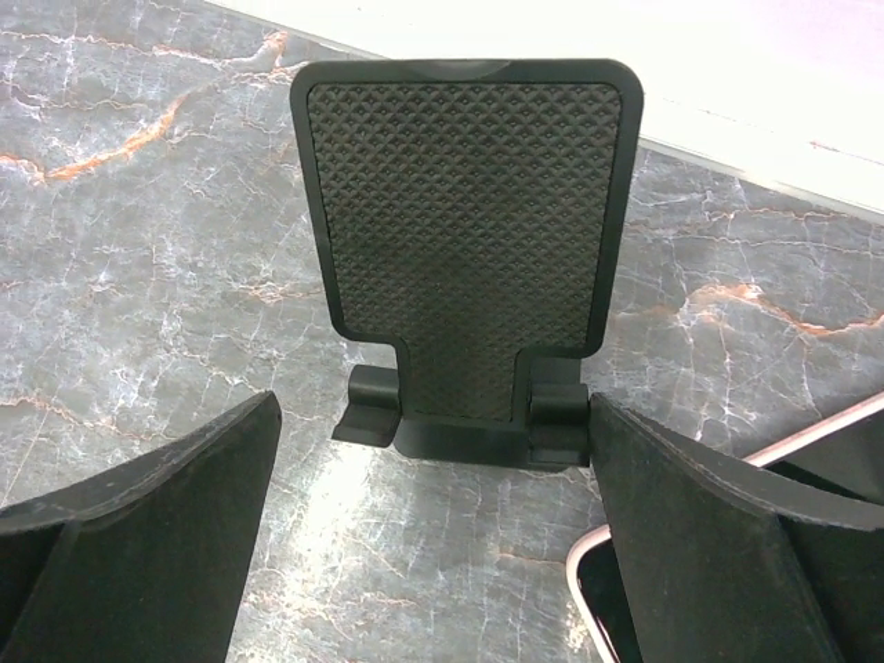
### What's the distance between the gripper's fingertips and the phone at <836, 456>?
It's 143 mm.

